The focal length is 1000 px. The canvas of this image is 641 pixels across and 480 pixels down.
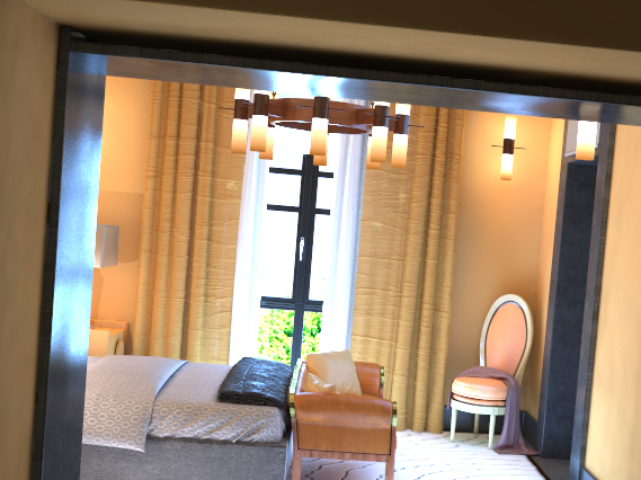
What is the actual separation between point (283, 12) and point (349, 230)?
15.4ft

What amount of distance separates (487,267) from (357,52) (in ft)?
14.9

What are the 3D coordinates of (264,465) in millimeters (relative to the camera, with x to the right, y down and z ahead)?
(-309, 1243, 5501)

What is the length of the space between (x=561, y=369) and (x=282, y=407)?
97.3 inches

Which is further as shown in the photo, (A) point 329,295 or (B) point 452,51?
(A) point 329,295

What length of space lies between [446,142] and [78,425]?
14.1 ft

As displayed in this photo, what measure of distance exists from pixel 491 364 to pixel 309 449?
2490 millimetres

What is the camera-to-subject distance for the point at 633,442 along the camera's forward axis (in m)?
5.14

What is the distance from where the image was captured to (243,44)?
3720mm

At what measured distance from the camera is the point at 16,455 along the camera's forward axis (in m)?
3.53

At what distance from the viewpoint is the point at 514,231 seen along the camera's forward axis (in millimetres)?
7927

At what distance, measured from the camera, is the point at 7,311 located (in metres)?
3.33

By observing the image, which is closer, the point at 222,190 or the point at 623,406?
the point at 623,406

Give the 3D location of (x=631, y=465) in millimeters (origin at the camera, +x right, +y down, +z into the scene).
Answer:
(1652, 1202, 5144)

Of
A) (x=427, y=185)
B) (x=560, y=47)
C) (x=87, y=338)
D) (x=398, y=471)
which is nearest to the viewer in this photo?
(x=560, y=47)

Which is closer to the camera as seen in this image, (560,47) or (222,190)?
(560,47)

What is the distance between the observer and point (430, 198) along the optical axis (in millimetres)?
7751

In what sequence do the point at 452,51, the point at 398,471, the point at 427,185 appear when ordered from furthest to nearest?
1. the point at 427,185
2. the point at 398,471
3. the point at 452,51

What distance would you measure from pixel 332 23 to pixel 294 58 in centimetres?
76

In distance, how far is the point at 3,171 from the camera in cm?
321

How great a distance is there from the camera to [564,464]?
6.97m

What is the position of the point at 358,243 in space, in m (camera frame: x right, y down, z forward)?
(0.30, 0.03, 7.88)

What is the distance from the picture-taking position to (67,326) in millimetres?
3929
